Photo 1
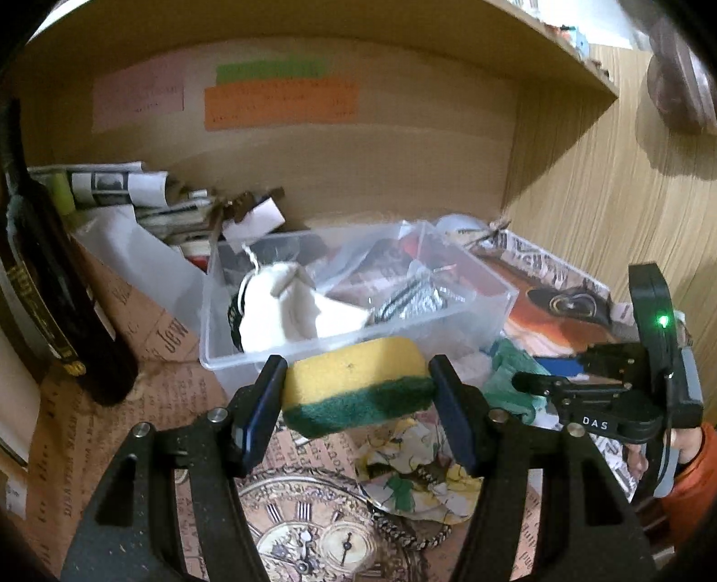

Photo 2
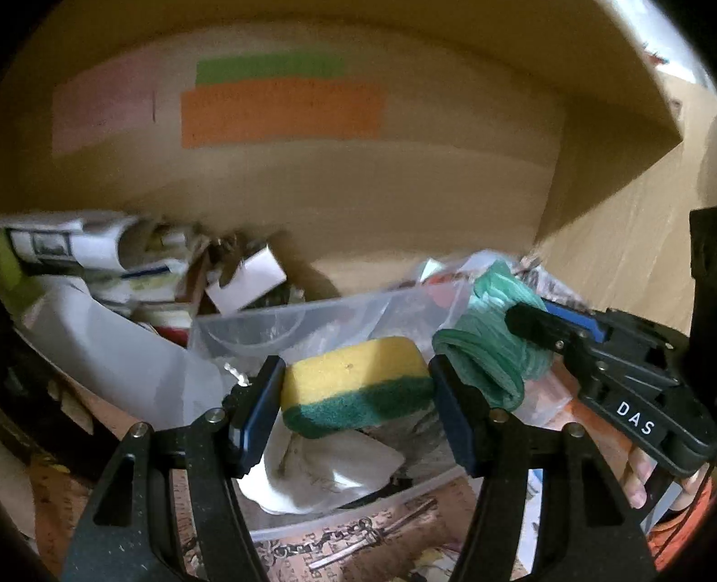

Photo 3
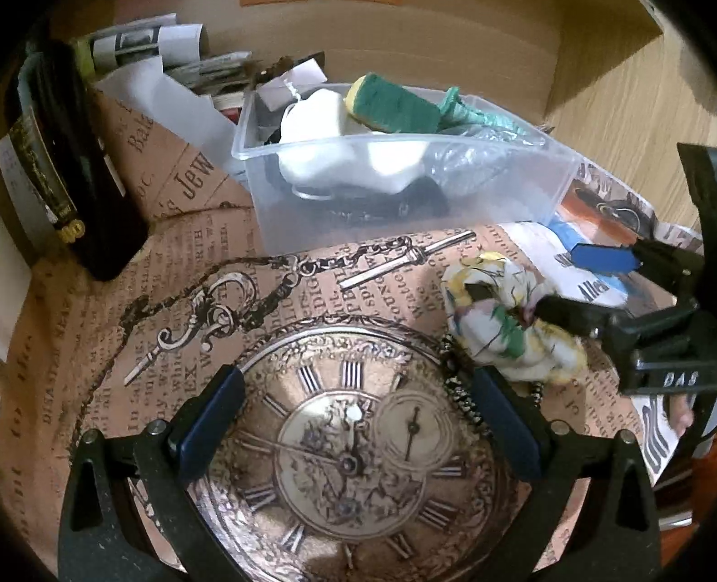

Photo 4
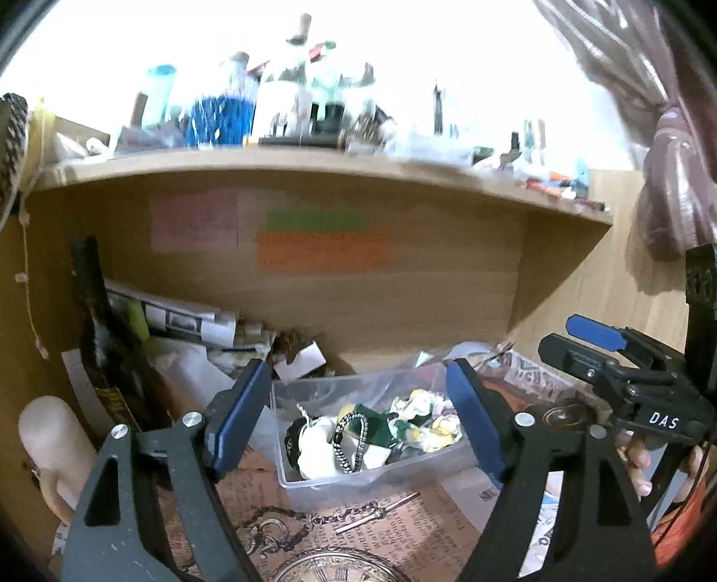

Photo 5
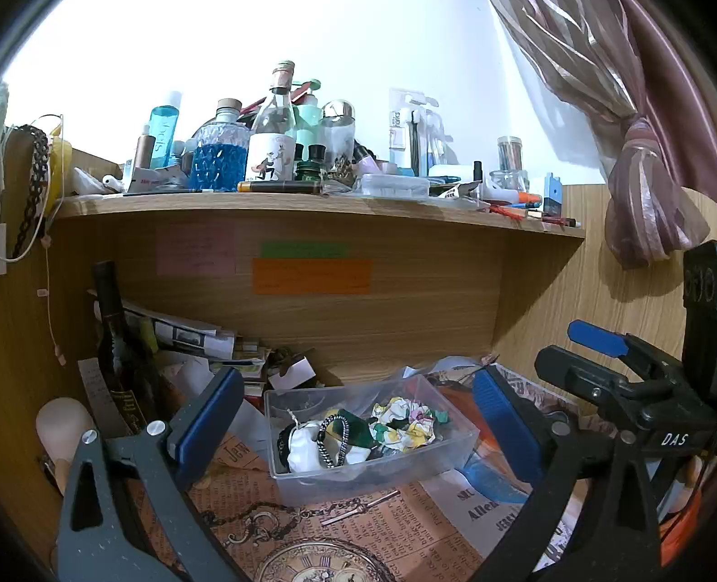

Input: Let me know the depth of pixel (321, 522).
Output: about 23.2 centimetres
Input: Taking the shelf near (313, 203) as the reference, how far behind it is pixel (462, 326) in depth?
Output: about 34.6 centimetres
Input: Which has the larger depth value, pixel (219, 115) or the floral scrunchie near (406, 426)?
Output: the floral scrunchie near (406, 426)
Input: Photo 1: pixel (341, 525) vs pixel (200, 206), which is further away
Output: pixel (200, 206)
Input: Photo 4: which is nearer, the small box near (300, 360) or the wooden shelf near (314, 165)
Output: the wooden shelf
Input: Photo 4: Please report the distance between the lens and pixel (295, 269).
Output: about 42.1 centimetres
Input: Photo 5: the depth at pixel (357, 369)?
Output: about 53.5 centimetres
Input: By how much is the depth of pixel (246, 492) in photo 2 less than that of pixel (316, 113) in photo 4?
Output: 14.4 centimetres
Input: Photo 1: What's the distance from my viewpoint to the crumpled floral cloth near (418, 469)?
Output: about 14.3 centimetres
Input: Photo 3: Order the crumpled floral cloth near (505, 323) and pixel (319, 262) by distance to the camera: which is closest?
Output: the crumpled floral cloth near (505, 323)
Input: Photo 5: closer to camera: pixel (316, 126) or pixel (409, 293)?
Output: pixel (316, 126)
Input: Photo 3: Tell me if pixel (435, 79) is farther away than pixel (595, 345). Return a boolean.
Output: true
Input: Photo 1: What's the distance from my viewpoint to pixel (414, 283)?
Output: about 23.6 centimetres
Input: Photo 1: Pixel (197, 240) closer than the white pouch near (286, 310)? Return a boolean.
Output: false
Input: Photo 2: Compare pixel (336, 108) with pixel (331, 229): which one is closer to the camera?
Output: pixel (336, 108)
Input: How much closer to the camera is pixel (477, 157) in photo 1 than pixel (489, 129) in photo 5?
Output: 8.6 centimetres
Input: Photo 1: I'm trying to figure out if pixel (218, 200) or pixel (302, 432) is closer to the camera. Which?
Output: pixel (302, 432)
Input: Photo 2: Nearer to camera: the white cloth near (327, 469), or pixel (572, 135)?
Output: the white cloth near (327, 469)
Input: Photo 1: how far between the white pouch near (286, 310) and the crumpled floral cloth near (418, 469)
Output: about 13.1 centimetres
